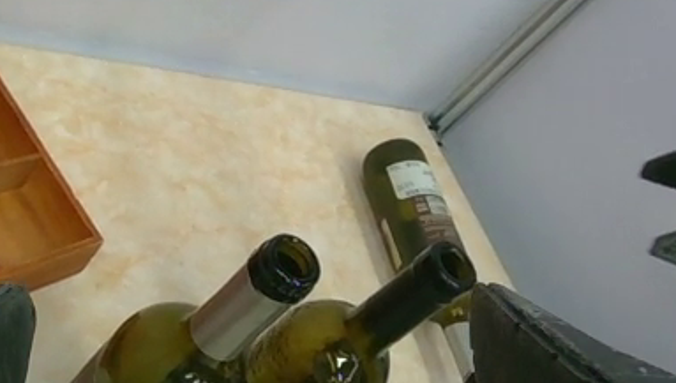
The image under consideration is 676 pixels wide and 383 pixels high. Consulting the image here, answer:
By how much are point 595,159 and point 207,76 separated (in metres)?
0.494

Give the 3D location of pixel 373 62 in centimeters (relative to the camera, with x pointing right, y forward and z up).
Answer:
(4.1, 98.5, 16.4)

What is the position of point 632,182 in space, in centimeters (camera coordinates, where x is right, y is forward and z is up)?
(34.8, 95.7, 1.0)

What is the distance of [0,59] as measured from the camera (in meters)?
0.678

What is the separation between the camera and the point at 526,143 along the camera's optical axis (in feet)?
3.482

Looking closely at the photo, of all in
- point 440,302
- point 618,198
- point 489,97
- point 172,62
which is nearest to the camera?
point 440,302

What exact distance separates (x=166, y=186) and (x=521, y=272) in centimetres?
54.4

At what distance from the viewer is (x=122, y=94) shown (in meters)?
0.750

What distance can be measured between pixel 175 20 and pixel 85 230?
11.76 inches

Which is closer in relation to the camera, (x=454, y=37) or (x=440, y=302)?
(x=440, y=302)

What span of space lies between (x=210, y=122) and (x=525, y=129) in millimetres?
463

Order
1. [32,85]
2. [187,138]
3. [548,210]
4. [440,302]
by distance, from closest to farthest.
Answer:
[440,302] → [32,85] → [187,138] → [548,210]

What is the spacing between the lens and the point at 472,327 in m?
0.151

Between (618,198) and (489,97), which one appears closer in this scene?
(618,198)

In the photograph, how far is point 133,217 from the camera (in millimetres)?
664

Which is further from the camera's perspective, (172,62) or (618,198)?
(618,198)

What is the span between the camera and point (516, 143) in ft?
3.521

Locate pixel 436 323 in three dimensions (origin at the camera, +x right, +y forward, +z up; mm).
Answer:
(103, 835, -142)

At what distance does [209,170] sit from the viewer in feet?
2.498

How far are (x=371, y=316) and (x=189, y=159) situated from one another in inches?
15.58

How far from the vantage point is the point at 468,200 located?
3.689ft

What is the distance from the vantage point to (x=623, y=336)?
0.952m

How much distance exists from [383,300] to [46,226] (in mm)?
320
